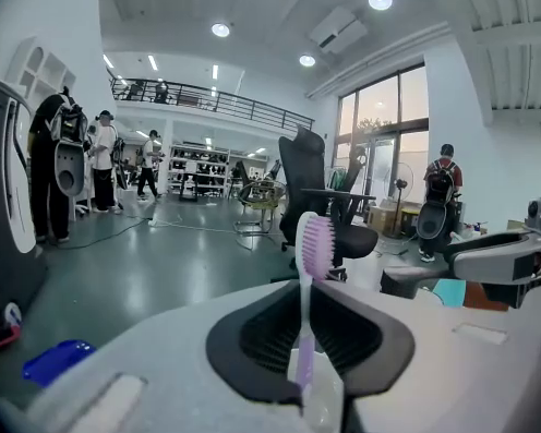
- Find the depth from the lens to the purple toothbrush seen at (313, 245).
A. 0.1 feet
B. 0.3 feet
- B
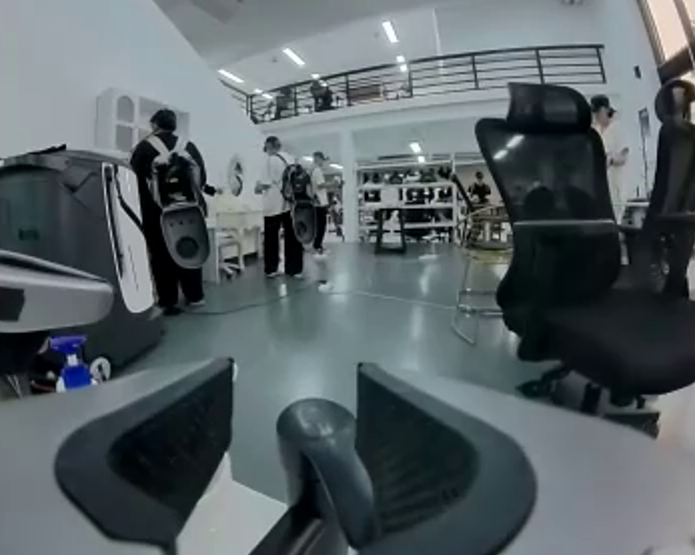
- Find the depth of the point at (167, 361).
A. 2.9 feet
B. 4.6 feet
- B
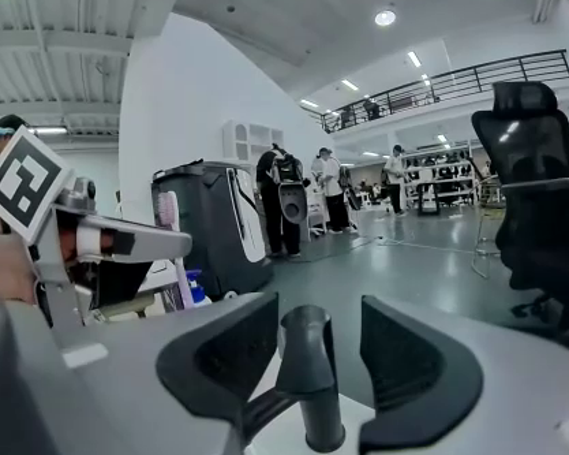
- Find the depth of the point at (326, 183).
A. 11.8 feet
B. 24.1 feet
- A
